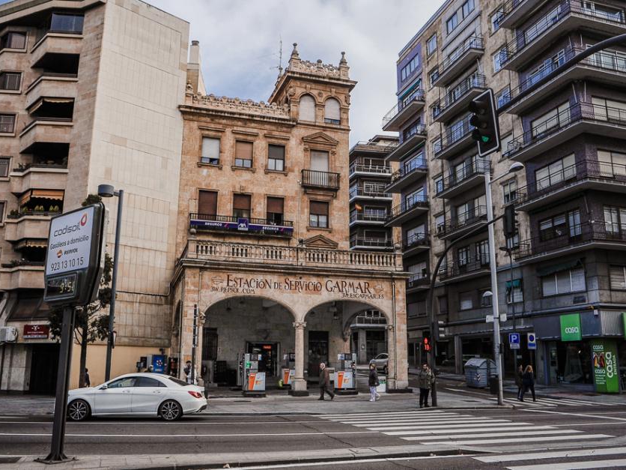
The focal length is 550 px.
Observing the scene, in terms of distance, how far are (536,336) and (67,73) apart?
33201 millimetres

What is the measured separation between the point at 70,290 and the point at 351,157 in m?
61.2

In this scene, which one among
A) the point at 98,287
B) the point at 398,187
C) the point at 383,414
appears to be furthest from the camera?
the point at 398,187

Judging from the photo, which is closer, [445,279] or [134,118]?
[134,118]

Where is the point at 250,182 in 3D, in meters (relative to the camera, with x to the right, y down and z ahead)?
(-3.83, -3.21, 33.77)

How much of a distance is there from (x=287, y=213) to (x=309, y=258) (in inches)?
279

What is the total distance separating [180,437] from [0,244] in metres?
25.6

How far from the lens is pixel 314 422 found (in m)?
16.7

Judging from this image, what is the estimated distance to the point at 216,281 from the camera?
25.6 metres

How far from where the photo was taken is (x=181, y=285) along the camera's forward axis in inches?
1027

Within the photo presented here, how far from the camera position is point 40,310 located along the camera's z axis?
98.7 ft

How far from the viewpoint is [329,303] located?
3307 centimetres

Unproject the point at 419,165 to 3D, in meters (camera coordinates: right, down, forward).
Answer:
(9.79, -6.39, 50.68)

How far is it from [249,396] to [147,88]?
1951cm

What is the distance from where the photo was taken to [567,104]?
32.7 metres

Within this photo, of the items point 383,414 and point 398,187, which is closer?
point 383,414

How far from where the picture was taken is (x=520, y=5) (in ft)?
117

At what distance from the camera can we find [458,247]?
44.1 metres

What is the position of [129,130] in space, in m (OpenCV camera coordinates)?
(-10.75, -6.09, 32.25)

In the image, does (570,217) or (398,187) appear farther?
(398,187)

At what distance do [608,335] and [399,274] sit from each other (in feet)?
37.7

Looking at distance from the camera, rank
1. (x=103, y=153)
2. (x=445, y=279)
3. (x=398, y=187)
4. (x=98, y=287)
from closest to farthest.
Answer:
(x=98, y=287)
(x=103, y=153)
(x=445, y=279)
(x=398, y=187)

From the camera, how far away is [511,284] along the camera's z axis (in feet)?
121
